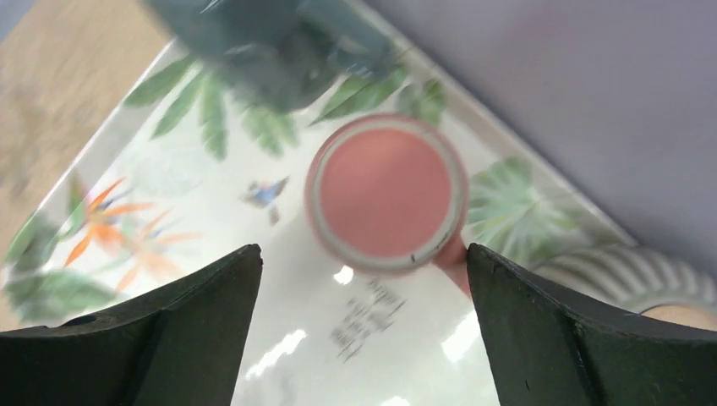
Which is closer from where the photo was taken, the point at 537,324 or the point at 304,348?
the point at 537,324

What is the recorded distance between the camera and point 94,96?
0.255m

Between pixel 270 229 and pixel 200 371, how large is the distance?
15.3cm

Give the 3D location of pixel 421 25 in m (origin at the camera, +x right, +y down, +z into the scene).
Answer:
(0.033, -0.106, 0.212)

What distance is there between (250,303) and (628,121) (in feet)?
0.566

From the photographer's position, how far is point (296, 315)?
0.804 feet

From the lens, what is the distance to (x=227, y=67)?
0.556 ft

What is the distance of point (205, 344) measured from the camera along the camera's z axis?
3.81 inches

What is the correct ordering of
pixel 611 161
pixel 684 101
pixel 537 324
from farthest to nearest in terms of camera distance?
pixel 611 161, pixel 684 101, pixel 537 324

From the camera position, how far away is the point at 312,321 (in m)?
0.244

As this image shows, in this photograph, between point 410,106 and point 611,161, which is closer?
point 611,161

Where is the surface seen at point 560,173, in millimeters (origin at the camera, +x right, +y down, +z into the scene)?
(119, -21, 222)

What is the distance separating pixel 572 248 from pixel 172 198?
0.873ft

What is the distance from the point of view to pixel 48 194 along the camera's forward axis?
242 mm

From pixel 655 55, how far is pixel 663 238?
0.387 feet

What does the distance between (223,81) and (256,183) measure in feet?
0.233

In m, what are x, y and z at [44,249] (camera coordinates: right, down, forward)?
(-0.226, 0.029, 0.255)

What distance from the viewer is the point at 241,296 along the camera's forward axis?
0.410 feet

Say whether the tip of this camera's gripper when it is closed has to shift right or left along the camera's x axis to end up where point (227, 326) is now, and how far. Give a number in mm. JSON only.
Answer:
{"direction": "left", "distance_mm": 41}

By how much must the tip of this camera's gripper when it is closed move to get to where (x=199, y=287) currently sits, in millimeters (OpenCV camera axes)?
(-42, -5, -52)

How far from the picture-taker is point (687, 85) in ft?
0.417

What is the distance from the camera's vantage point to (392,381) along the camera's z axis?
0.795 feet

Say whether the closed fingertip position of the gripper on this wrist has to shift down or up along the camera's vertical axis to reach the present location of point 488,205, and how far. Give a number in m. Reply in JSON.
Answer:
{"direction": "up", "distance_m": 0.027}

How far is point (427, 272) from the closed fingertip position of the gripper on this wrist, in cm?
10.0

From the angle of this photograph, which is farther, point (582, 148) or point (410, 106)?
point (410, 106)

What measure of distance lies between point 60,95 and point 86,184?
0.226 feet

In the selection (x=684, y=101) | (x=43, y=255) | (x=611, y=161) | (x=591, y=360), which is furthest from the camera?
(x=43, y=255)
